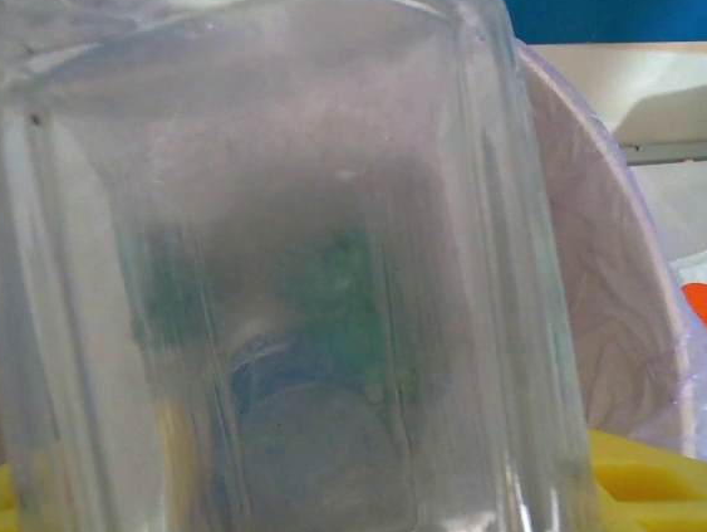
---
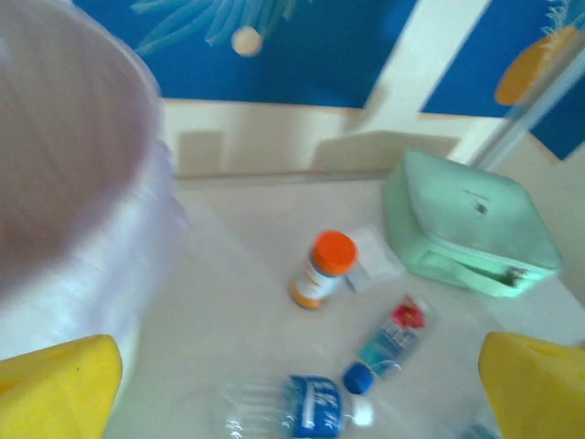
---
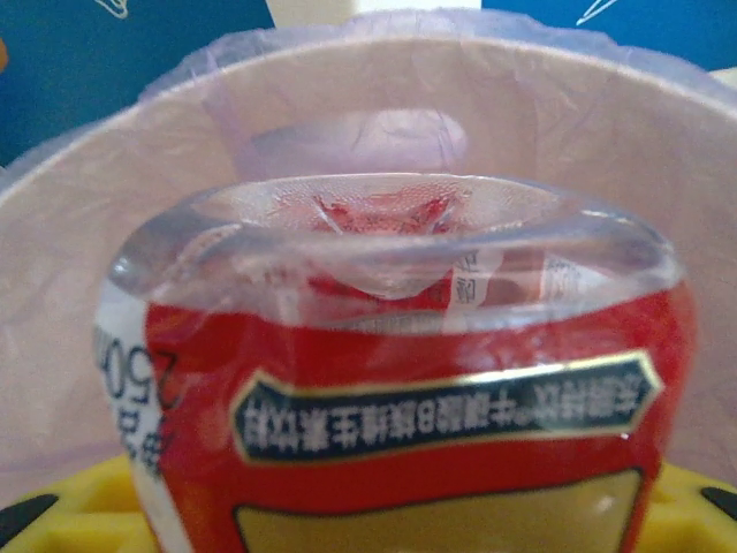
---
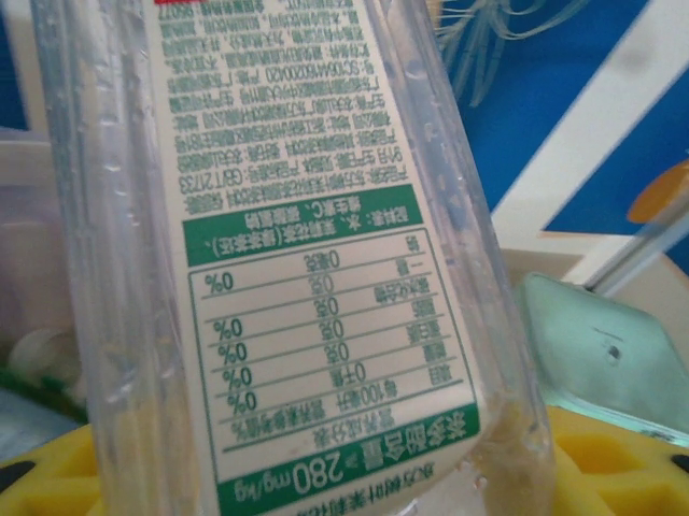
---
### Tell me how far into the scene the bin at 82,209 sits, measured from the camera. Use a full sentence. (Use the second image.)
Along the camera's viewing axis, the bin at 82,209 is 330 millimeters out.

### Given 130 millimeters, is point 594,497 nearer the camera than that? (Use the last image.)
yes

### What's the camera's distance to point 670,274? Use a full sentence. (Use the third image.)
The camera sees point 670,274 at a depth of 138 millimeters.

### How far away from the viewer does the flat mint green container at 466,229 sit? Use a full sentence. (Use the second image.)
From the lens, the flat mint green container at 466,229 is about 546 millimeters away.

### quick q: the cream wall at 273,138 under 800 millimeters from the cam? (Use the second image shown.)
yes

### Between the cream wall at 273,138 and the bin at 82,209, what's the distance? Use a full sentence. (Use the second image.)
The cream wall at 273,138 and the bin at 82,209 are 330 millimeters apart.

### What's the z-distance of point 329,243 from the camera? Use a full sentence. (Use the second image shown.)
Relative to the camera, point 329,243 sits at a depth of 416 millimeters.

